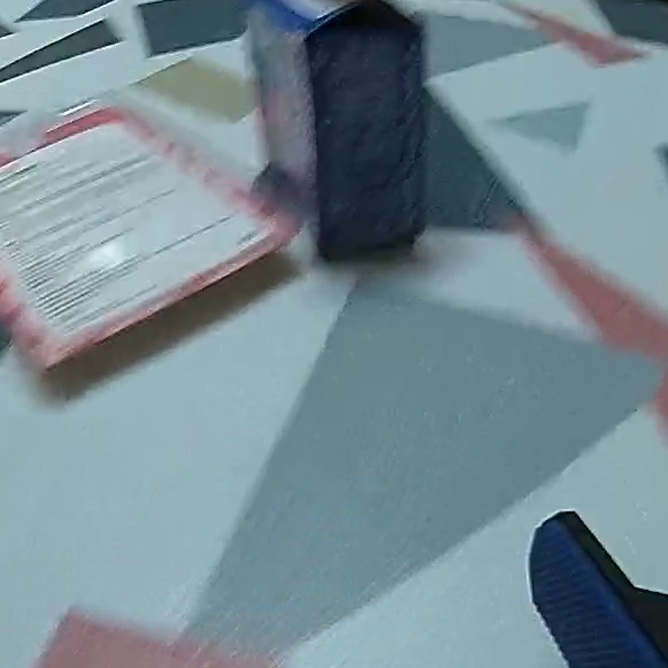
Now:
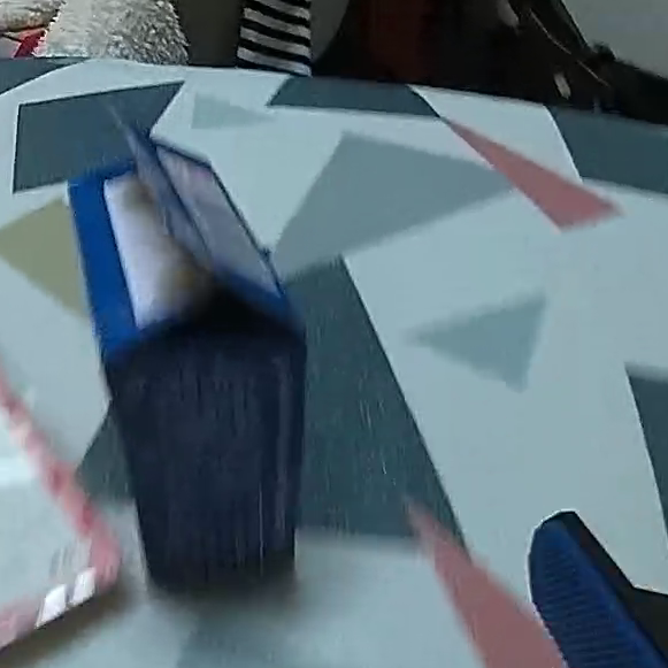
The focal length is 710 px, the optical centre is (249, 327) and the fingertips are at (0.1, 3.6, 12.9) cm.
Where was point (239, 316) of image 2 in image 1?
[384, 15]
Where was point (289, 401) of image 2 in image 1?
[416, 101]
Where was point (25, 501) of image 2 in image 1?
[211, 212]
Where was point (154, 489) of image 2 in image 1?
[328, 150]
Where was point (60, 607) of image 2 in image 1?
[251, 259]
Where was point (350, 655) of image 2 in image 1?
[471, 295]
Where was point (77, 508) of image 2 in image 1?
[259, 204]
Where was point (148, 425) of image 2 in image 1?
[325, 94]
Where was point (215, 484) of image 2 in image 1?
[368, 151]
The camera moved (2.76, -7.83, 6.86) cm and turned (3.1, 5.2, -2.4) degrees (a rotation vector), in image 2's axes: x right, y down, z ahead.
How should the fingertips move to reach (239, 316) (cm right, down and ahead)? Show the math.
Match in image 1: (384, 15)
Lens distortion: too large to triangulate
Depth by eye ≈ 13.1 cm
Right of the camera = (x - centre x) · depth / focal length = (239 - 249) · 13.1 / 710 = -0.2 cm
Down from the camera = (y - centre y) · depth / focal length = (316 - 327) · 13.1 / 710 = -0.2 cm
Offset = (right, down, depth) - fingertips = (-0.2, -0.2, 13.1) - (0.1, 3.6, 12.9) = (-0.3, -3.8, 0.2) cm
Between the fingers? no
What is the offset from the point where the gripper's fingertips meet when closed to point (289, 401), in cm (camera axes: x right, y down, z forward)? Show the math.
Match in image 1: (416, 101)
Lens distortion: too large to triangulate
Depth by eye ≈ 14.4 cm
Right of the camera = (x - centre x) · depth / focal length = (289 - 249) · 14.4 / 710 = 0.8 cm
Down from the camera = (y - centre y) · depth / focal length = (401 - 327) · 14.4 / 710 = 1.5 cm
Offset = (right, down, depth) - fingertips = (0.8, 1.5, 14.4) - (0.1, 3.6, 12.9) = (0.7, -2.1, 1.5) cm
Between the fingers? no
